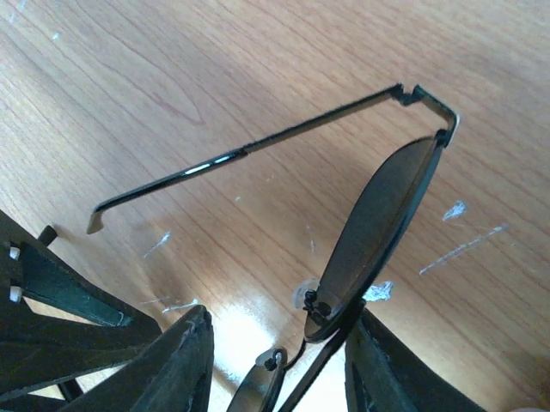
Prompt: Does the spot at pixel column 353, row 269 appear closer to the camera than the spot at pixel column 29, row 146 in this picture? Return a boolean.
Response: True

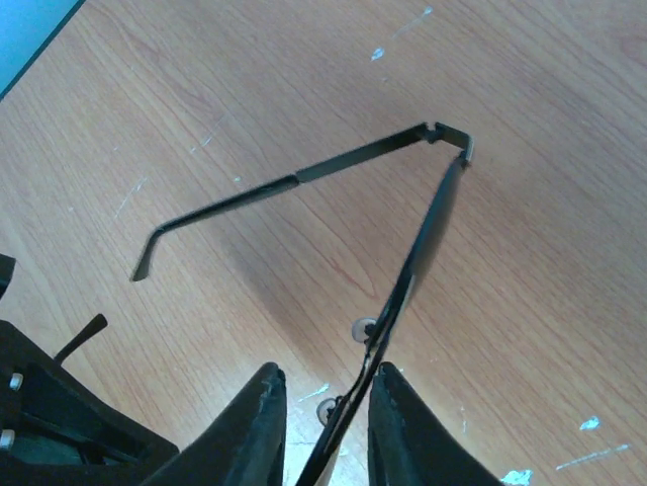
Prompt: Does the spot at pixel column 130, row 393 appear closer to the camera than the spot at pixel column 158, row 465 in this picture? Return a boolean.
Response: False

